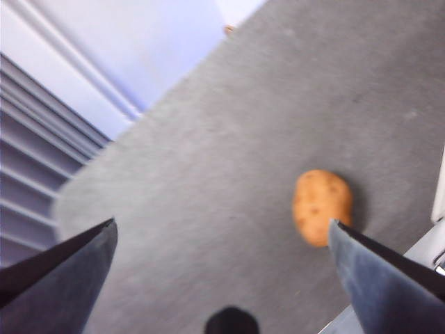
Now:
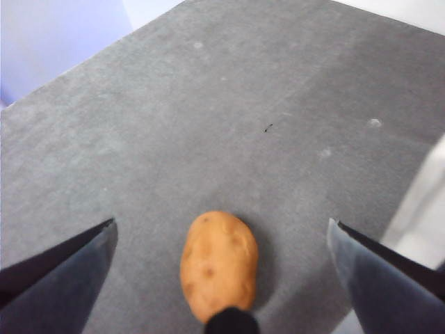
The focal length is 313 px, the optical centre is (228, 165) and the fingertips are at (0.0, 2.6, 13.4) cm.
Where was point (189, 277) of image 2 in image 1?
[301, 215]
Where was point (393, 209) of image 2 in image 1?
out of view
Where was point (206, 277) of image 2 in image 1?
[314, 214]
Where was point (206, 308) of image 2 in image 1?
[315, 234]
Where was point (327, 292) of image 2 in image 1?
[411, 225]
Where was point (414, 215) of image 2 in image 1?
out of view
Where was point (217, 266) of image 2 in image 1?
[321, 206]
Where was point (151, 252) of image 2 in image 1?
[269, 203]
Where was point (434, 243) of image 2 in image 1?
out of view
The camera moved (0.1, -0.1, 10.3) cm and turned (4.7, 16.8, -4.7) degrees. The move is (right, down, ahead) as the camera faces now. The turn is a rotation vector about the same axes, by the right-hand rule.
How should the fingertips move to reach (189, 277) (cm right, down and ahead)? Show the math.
Same point in image 1: (301, 215)
Lens distortion: small
With the camera's turn undone = (301, 215) rotated by (-4.7, -16.8, 4.7) degrees = (203, 243)
Parallax in y = 243 − 277 = -34 px
Pixels from centre = 243 − 165 = 78 px
Depth = (focal length × move down − pixels from centre × move ahead) ÷ parallax = (313 × (-0.1) − 78 × 10.3) ÷ (-34) = (-31.3 − 803.4) ÷ (-34) = -834.7 ÷ (-34) = 24.6 cm
Right of the camera = (x − centre x) × depth ÷ focal length = (189 − 228) × 24.6 ÷ 313 = -3.1 cm
Down from the camera = (y − centre y) × depth ÷ focal length = (277 − 165) × 24.6 ÷ 313 = 8.8 cm
Offset = (right, down, depth) − fingertips = (-3.1, 8.8, 24.6) − (0.0, 2.6, 13.4) = (-3.1, 6.2, 11.2) cm
Between the fingers? no
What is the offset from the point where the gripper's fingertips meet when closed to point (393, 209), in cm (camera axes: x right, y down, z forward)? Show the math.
Same point in image 1: out of view, so can't triangulate
Depth by eye ≈ 28.1 cm
Right of the camera = (x − centre x) × depth ÷ focal length = (393 − 228) × 28.1 ÷ 313 = 14.8 cm
Down from the camera = (y − centre y) × depth ÷ focal length = (209 − 165) × 28.1 ÷ 313 = 4.0 cm
Offset = (right, down, depth) − fingertips = (14.8, 4.0, 28.1) − (0.0, 2.6, 13.4) = (14.8, 1.4, 14.7) cm
Between the fingers? no
